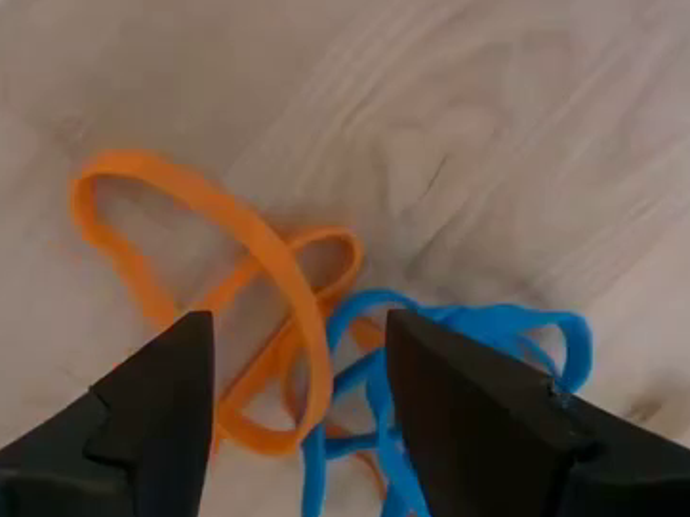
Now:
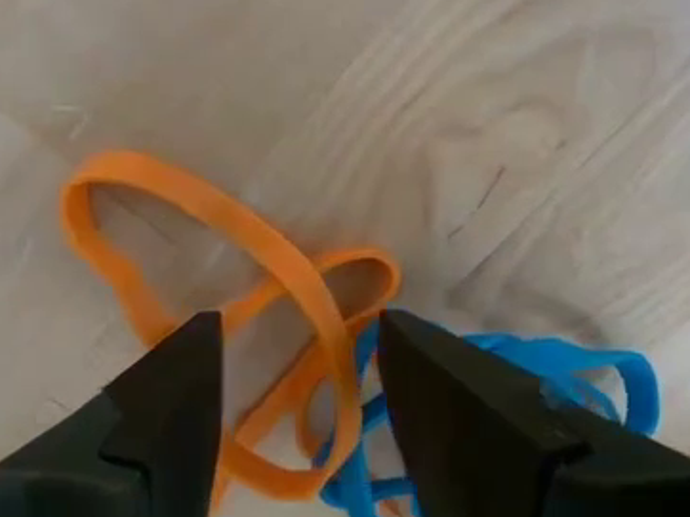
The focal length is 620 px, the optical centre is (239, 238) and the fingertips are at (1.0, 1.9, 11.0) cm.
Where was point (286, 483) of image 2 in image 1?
[271, 441]
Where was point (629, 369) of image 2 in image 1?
[570, 328]
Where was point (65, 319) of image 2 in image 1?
[74, 296]
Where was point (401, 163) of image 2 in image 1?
[358, 154]
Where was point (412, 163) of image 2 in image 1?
[367, 153]
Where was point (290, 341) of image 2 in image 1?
[270, 315]
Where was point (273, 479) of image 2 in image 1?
[259, 438]
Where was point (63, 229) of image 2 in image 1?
[72, 218]
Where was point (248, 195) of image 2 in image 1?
[229, 184]
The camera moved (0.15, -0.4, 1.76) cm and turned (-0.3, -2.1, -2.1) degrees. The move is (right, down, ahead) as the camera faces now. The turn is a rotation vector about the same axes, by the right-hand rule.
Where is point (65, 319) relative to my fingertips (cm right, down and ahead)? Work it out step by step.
Same point in image 1: (74, 296)
Lens distortion: small
Without the rotation = (74, 296) rotated by (0.3, 2.1, 2.1) degrees = (96, 287)
Disparity in y = 287 - 319 = -32 px
Pixels from centre = 287 - 238 = 49 px
Depth = (focal length * move down - pixels from centre * move ahead) / disparity = (620 * (-0.4) - 49 * 1.76) / (-32) = (-248 - 86.24) / (-32) = -334.24 / (-32) = 10.4 cm
Right of the camera = (x - centre x) * depth / focal length = (65 - 239) * 10.4 / 620 = -2.9 cm
Down from the camera = (y - centre y) * depth / focal length = (319 - 238) * 10.4 / 620 = 1.4 cm
From the fingertips = (right, down, depth) - fingertips = (-2.9, 1.4, 10.4) - (1.0, 1.9, 11.0) = (-3.9, -0.5, -0.6) cm
Between the fingers? maybe
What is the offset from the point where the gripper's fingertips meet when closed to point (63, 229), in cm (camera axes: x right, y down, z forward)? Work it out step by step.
Same point in image 1: (72, 218)
Lens distortion: small
Without the rotation = (72, 218) rotated by (0.3, 2.1, 2.1) degrees = (97, 209)
Disparity in x = 97 - 63 = 34 px
Pixels from centre = 97 - 239 = -142 px
Depth = (focal length * move right - pixels from centre * move ahead) / disparity = (620 * 0.15 - (-142) * 1.76) / 34 = (93 - (-249.92)) / 34 = 342.92 / 34 = 10.1 cm
Right of the camera = (x - centre x) * depth / focal length = (63 - 239) * 10.1 / 620 = -2.9 cm
Down from the camera = (y - centre y) * depth / focal length = (229 - 238) * 10.1 / 620 = -0.1 cm
From the fingertips = (right, down, depth) - fingertips = (-2.9, -0.1, 10.1) - (1.0, 1.9, 11.0) = (-3.9, -2.0, -0.9) cm
Between the fingers? no
